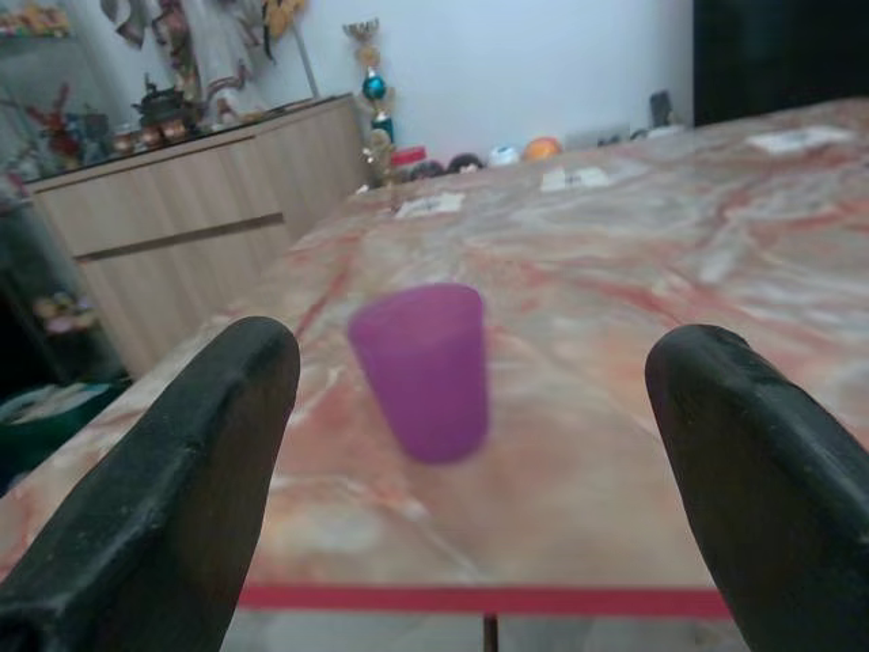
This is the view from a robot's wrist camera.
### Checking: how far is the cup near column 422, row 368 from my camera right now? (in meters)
Around 0.253 m

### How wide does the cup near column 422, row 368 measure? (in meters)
Around 0.062 m

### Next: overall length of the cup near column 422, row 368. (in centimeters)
Around 9.4 cm

